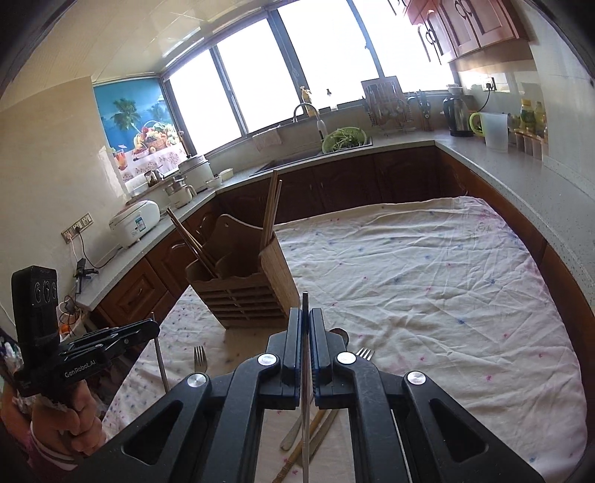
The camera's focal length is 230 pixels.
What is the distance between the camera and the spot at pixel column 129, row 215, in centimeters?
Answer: About 104.5 centimeters from the camera.
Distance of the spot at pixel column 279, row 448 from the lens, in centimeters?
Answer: It's roughly 19.3 centimeters from the lens.
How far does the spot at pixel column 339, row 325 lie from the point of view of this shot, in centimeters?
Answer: Maybe 32.6 centimeters.
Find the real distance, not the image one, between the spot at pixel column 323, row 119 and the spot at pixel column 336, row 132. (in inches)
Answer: My estimate is 9.8 inches.
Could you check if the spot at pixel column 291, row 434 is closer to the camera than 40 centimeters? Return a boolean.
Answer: True
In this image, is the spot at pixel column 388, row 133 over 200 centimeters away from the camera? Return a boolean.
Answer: False
